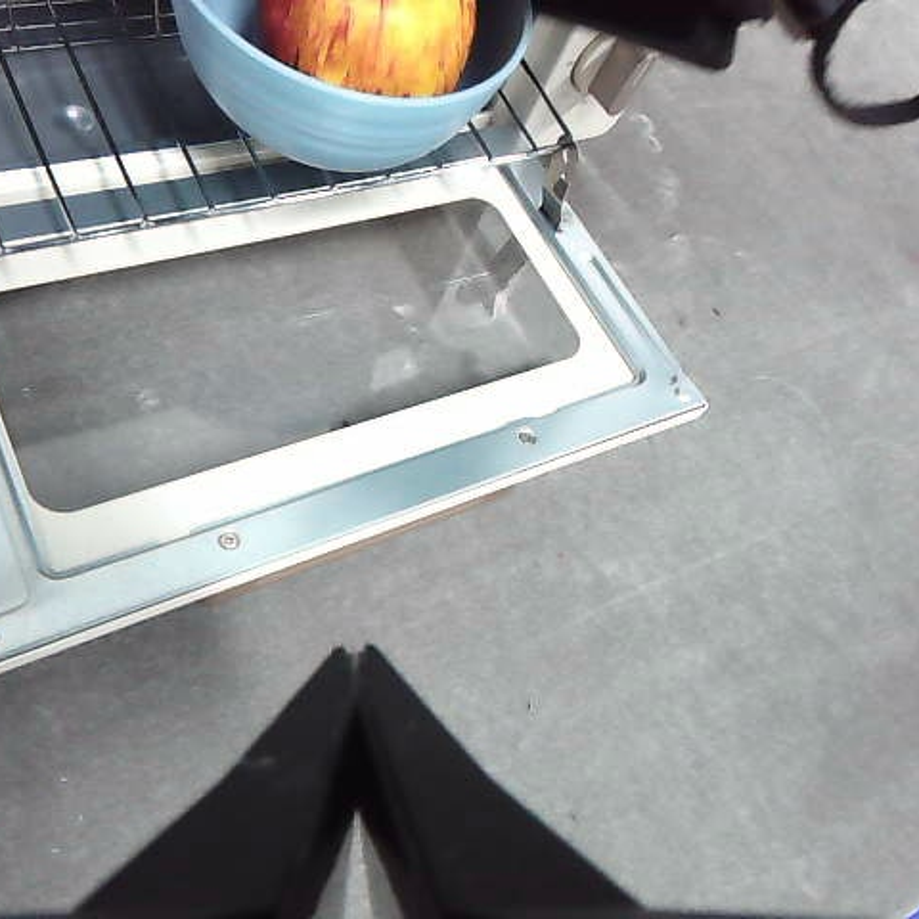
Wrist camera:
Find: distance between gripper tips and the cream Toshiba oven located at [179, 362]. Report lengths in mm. About 258 mm straight-line.
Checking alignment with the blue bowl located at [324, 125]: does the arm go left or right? Left, no doubt.
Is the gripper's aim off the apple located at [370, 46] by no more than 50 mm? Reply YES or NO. NO.
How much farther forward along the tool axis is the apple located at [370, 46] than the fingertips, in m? 0.197 m from the fingertips.
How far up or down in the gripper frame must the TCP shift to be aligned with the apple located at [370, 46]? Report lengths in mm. For the arm to point straight at the apple located at [370, 46], its up/down shift in the gripper's frame is 97 mm up.
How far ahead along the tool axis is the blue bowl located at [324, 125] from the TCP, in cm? 18.3 cm from the fingertips.
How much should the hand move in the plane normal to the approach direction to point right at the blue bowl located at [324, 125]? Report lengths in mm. The gripper should go 11 mm left and 74 mm up.
